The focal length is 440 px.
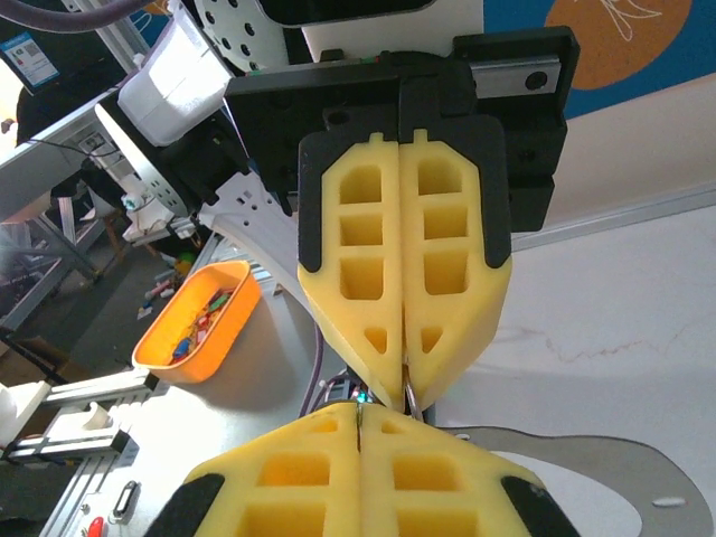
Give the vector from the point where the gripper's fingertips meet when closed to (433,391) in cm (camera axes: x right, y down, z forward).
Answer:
(1.7, -0.5, 0.8)

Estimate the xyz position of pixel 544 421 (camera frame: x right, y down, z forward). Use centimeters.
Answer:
(19.7, 16.0, 45.7)

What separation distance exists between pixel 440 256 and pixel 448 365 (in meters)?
0.03

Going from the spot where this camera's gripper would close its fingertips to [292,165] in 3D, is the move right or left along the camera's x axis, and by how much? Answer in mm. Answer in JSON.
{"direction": "left", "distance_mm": 22}

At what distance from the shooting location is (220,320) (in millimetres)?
730

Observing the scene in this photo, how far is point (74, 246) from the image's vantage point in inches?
139.07

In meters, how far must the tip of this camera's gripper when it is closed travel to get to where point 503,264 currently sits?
0.05

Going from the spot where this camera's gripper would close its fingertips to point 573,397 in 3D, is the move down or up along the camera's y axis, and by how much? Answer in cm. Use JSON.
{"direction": "down", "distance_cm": 10.3}

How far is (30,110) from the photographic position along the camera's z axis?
2.364 feet

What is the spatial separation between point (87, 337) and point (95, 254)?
3.686ft

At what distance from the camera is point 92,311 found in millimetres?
3100

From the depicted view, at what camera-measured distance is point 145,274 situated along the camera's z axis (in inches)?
125.37

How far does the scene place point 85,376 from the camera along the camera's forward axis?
2430 millimetres

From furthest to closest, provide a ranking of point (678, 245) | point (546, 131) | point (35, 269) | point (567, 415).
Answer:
point (35, 269), point (678, 245), point (567, 415), point (546, 131)

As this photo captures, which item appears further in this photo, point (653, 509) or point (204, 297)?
point (204, 297)

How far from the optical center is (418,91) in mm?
116

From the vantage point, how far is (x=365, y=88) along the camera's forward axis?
12.2 cm

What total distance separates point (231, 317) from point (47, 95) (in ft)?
1.57

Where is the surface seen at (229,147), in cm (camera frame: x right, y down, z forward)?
(-12.2, -11.7, 42.4)

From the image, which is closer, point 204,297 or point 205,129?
point 205,129

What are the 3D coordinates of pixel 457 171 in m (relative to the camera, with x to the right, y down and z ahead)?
(0.025, -0.024, 0.107)

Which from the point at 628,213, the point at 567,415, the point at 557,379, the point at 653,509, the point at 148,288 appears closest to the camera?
the point at 653,509

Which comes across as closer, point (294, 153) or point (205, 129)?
point (294, 153)

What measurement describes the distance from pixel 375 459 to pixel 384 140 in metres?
0.08

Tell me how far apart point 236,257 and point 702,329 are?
33.01 inches

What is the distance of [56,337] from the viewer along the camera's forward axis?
301.5 centimetres

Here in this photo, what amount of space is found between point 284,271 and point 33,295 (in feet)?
12.07
